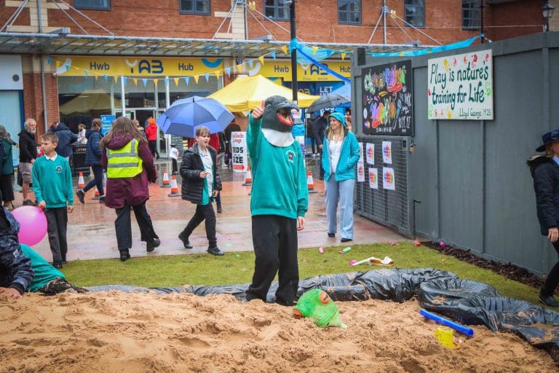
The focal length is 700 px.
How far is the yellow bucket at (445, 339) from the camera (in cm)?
560.9
